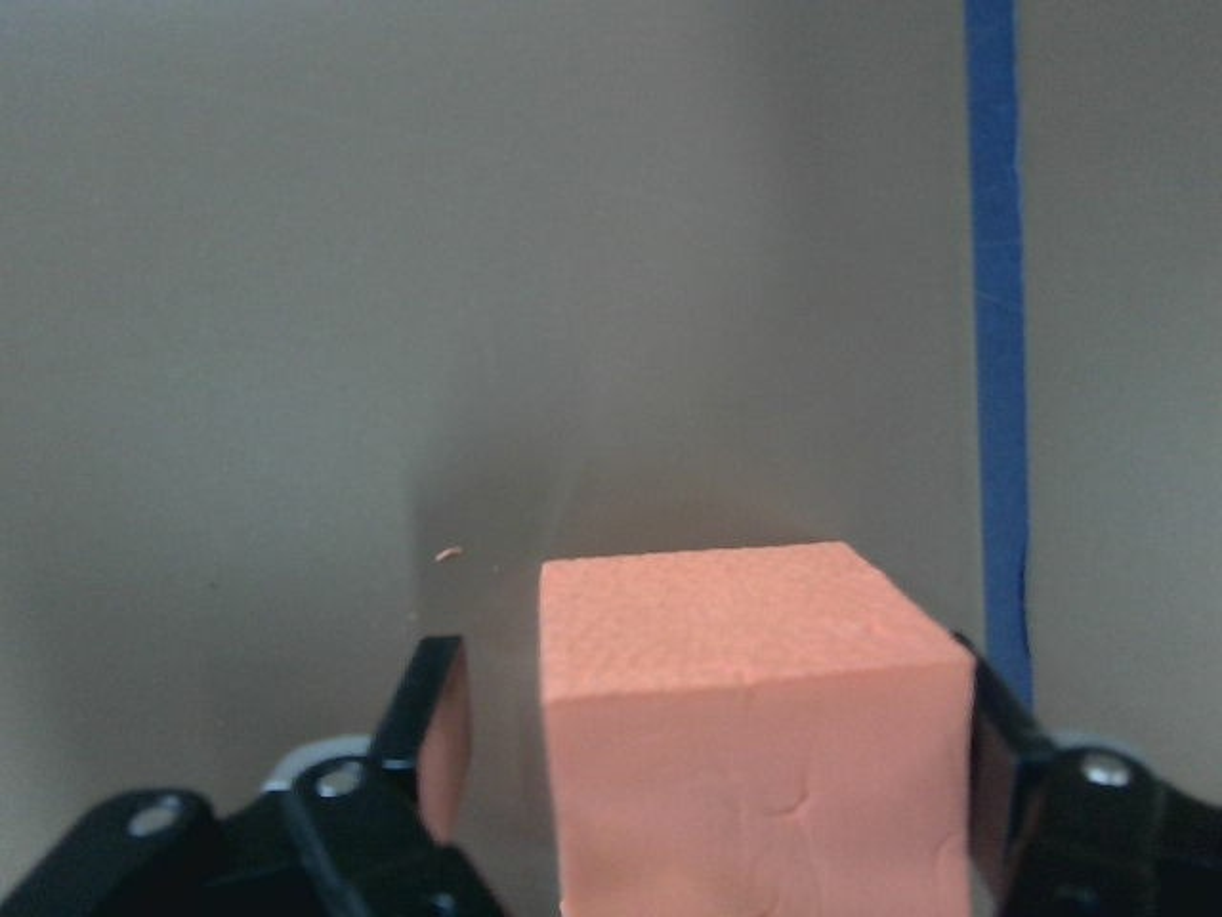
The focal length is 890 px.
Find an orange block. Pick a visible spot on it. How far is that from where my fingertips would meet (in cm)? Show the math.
Where the fingertips would meet: pixel (690, 672), depth ~ 15.9 cm
Orange block: pixel (757, 711), depth ~ 12.1 cm
Ahead = object depth - fingertip depth = 12.1 - 15.9 = -3.8 cm
Right of the fingertips ~ 0.6 cm
Down from the fingertips ~ -0.4 cm
Total distance = sqrt(ahead**2 + right**2 + down**2) = sqrt((-3.8)**2 + 0.6**2 + (-0.4)**2) = 3.9 cm
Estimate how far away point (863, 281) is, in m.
0.171
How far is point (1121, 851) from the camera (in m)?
0.089
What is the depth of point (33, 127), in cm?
15.5
